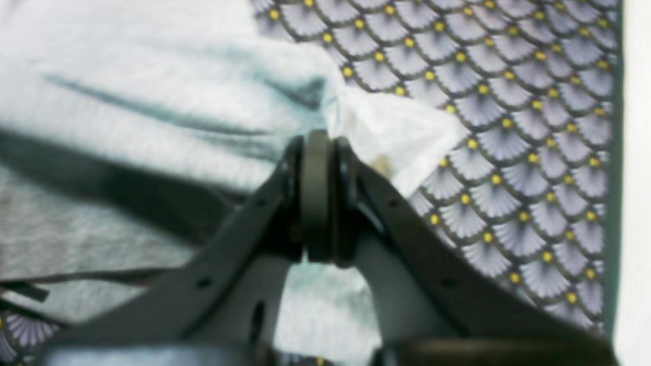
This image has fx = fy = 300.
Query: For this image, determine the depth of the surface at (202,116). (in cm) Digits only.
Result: 16.4
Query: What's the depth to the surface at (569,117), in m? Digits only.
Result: 0.220
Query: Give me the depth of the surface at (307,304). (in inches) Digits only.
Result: 6.3
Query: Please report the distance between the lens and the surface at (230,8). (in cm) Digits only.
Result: 20.0
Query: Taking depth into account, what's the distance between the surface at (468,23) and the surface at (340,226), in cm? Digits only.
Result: 21.0
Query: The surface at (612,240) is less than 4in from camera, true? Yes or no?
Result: no
